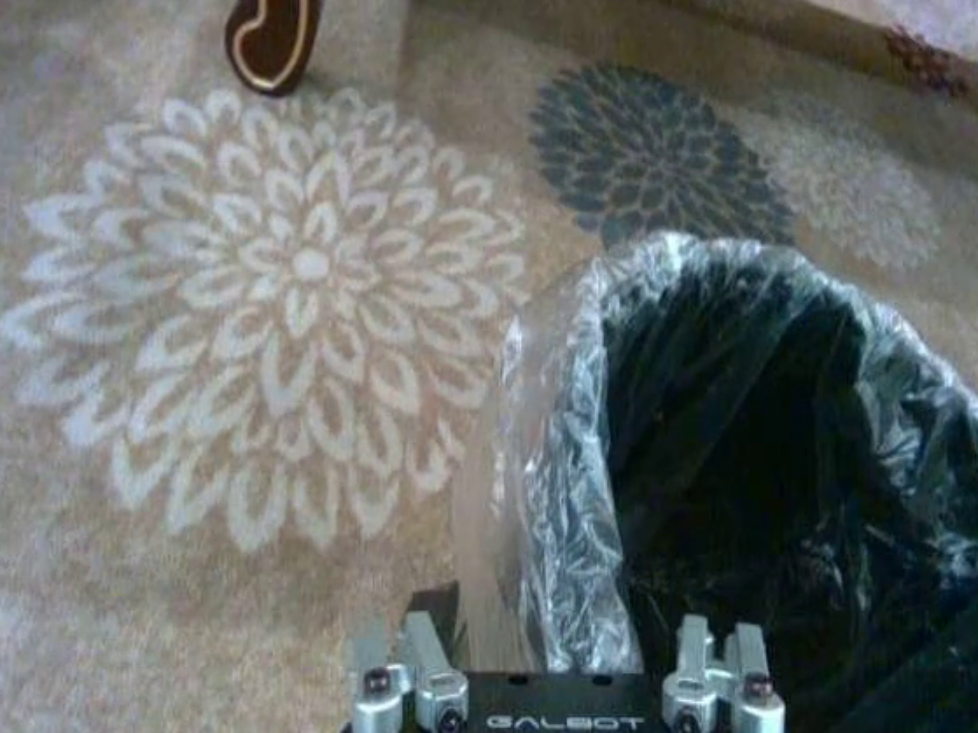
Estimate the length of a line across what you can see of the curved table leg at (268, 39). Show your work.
Real span ~ 8.7 cm
Edges: (227, 30), (310, 48)
Span in pixels = sqrt((310 - 227)**2 + (48 - 30)**2) = 85 px
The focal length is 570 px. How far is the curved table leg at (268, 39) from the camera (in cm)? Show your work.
Depth = focal length * real span / span in pixels = 570 * 8.7 / 85 = 58.3 cm
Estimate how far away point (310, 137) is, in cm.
60.2
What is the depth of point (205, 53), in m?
0.619
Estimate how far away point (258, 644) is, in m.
0.371
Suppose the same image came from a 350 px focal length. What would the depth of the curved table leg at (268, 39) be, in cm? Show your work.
Depth = focal length * real span / span in pixels = 350 * 8.7 / 85 = 35.8 cm
